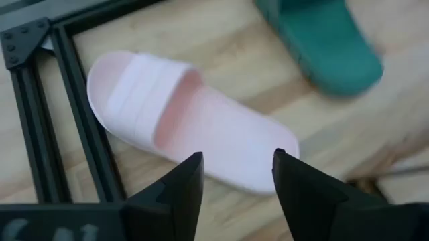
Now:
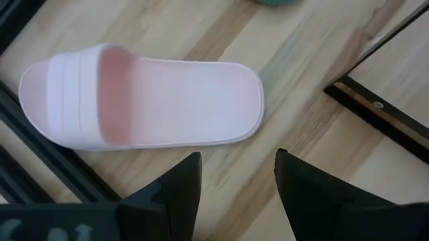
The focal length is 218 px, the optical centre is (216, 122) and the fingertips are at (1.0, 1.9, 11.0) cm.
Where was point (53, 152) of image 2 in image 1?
[92, 128]
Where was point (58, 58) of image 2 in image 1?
[144, 57]
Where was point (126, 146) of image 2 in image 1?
[162, 153]
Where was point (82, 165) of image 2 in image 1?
[108, 150]
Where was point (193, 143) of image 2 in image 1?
[213, 173]
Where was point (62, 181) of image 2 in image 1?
[86, 157]
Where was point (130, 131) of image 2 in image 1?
[171, 141]
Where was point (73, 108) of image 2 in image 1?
[138, 103]
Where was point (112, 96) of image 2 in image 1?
[174, 107]
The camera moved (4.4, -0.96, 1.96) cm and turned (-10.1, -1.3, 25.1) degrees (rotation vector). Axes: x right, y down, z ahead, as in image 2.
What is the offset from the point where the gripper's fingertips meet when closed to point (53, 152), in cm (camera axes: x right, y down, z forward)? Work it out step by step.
In image 1: (92, 128)
Lens distortion: small
Corrected for the turn = (92, 128) rotated by (10.1, 1.3, -25.1) degrees = (105, 141)
Shift in x = 105 - 53 = 52 px
Pixels from centre = 105 - 216 = -111 px
Depth = (focal length · move right - pixels from centre · move ahead) / shift = (218 · 4.4 - (-111) · 1.96) / 52 = (959.2 - (-217.56)) / 52 = 1176.76 / 52 = 22.6 cm
Right of the camera ≈ -17.2 cm
Down from the camera ≈ 3.2 cm
From the fingertips = (right, down, depth) - fingertips = (-17.2, 3.2, 22.6) - (1.0, 1.9, 11.0) = (-18.2, 1.3, 11.6) cm
Would the fingertips close on that exact spot? no
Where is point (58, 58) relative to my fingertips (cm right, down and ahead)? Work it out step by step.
In image 1: (144, 57)
Lens distortion: small
Corrected for the turn = (144, 57) rotated by (10.1, 1.3, -25.1) degrees = (115, 53)
Shift in x = 115 - 58 = 57 px
Pixels from centre = 115 - 216 = -101 px
Depth = (focal length · move right - pixels from centre · move ahead) / shift = (218 · 4.4 - (-101) · 1.96) / 57 = (959.2 - (-197.96)) / 57 = 1157.16 / 57 = 20.3 cm
Right of the camera ≈ -14.9 cm
Down from the camera ≈ -6.1 cm
From the fingertips = (right, down, depth) - fingertips = (-14.9, -6.1, 20.3) - (1.0, 1.9, 11.0) = (-15.9, -8.0, 9.3) cm
Would the fingertips close on that exact spot? no
